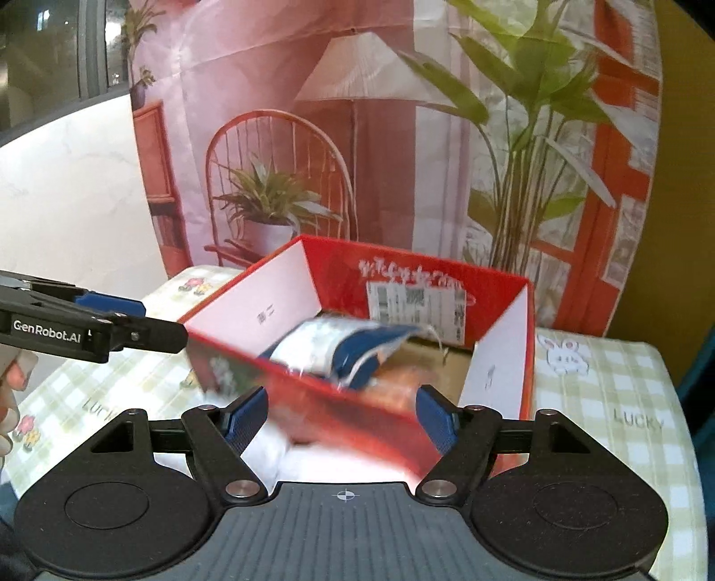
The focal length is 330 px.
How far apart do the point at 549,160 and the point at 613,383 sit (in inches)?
14.48

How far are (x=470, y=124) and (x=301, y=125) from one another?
1.114ft

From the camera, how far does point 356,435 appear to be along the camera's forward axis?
25.5 centimetres

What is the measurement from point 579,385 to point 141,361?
0.685 metres

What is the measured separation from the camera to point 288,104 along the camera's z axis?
590mm

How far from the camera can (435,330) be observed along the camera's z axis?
0.469m

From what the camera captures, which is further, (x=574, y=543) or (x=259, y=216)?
(x=259, y=216)

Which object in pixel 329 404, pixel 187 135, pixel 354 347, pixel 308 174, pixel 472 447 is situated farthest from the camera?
pixel 187 135

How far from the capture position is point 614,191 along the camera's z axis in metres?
0.388

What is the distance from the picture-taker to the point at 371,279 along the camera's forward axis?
47.5 cm

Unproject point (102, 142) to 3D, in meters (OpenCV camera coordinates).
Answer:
(-0.908, -0.630, 0.875)

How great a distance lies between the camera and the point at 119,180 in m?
0.986

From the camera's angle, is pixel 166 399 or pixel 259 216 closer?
pixel 166 399

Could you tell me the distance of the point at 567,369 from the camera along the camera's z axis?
42.3cm

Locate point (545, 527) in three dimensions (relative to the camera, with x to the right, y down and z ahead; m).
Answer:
(0.034, 0.037, 0.040)

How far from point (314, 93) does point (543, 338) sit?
622mm

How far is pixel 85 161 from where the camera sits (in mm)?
858

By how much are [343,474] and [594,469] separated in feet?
0.751

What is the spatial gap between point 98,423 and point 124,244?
3.251ft

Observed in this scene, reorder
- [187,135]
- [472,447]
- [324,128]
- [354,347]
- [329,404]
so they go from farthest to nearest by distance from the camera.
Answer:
[187,135], [324,128], [354,347], [329,404], [472,447]

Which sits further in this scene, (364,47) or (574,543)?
(364,47)

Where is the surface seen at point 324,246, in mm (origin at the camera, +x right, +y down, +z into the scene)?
(-31, -95, 486)

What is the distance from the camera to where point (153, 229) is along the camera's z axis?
3.559 feet
